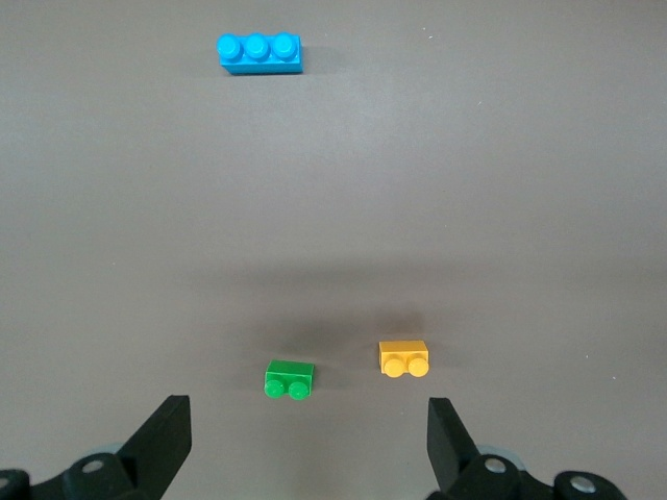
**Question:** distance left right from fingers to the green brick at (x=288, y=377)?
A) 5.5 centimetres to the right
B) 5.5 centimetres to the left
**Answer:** B

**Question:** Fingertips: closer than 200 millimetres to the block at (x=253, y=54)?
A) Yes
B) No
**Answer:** B

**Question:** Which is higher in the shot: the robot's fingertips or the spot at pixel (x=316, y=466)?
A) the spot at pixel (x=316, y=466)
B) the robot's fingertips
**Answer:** B

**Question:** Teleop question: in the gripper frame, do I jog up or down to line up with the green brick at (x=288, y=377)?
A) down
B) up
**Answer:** A

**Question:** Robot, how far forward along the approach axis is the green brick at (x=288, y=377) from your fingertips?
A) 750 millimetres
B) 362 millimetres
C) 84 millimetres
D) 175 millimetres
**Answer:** B

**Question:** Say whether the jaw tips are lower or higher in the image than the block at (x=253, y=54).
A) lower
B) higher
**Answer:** A

